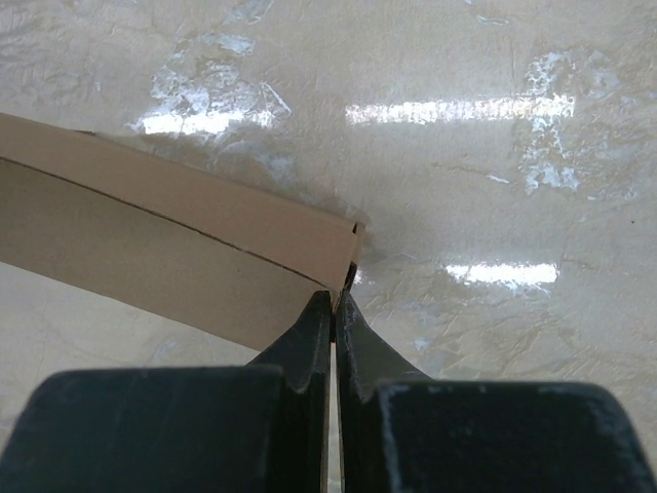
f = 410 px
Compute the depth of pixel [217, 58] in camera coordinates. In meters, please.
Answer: roughly 0.235 m
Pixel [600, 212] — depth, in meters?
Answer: roughly 0.231 m
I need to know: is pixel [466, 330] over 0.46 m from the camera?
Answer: no
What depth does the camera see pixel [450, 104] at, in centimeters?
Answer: roughly 22.7 cm
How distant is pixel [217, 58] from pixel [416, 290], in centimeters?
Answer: roughly 18.3 cm
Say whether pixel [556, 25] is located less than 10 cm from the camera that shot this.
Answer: no
